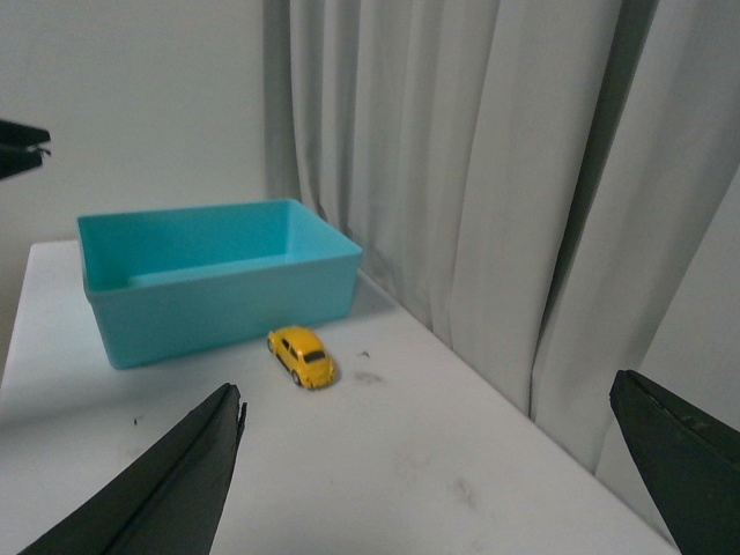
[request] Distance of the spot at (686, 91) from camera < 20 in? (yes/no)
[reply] yes
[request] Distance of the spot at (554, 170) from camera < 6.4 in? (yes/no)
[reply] no
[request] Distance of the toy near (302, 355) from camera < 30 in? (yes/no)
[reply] yes
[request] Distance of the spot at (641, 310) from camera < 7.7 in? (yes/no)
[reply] no
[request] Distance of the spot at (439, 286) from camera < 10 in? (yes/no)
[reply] no
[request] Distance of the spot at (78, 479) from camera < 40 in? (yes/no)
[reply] yes
